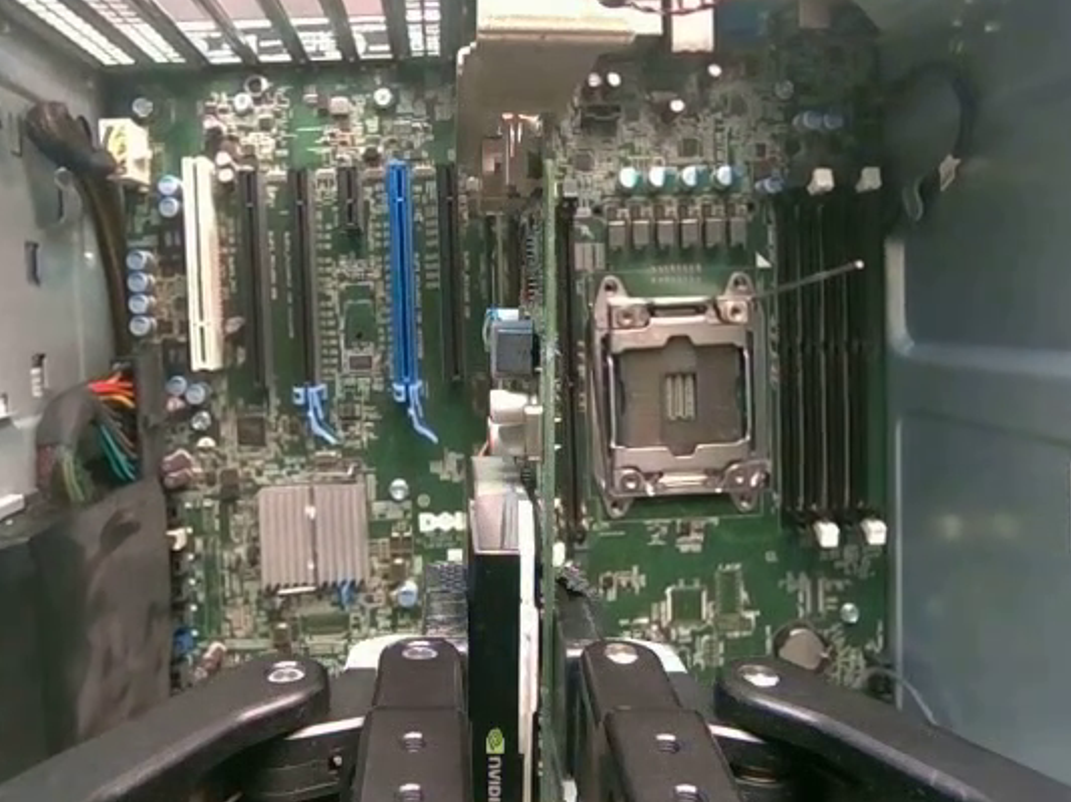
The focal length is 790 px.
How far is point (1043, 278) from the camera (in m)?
0.251
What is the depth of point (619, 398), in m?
0.336
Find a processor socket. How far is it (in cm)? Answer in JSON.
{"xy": [668, 374], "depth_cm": 33.7}
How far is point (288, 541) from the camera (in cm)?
33.1
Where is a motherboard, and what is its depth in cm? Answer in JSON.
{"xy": [338, 274], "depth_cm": 33.4}
